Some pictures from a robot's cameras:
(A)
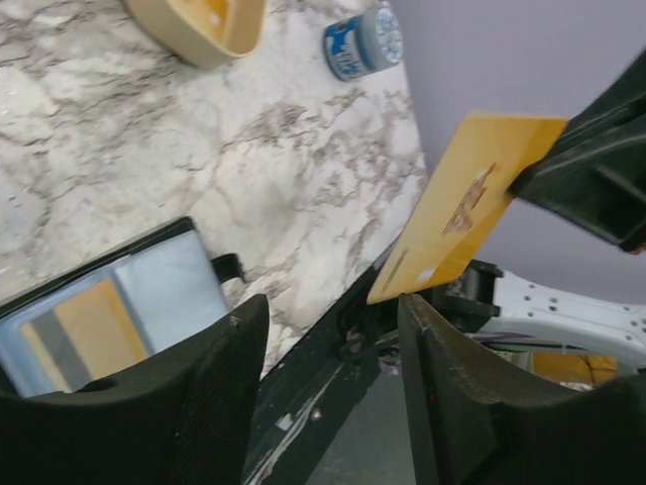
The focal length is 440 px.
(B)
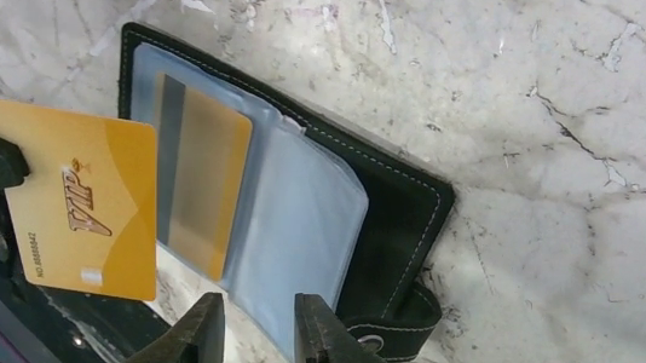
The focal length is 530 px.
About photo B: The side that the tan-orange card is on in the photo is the left.
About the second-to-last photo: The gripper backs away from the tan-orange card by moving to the left.
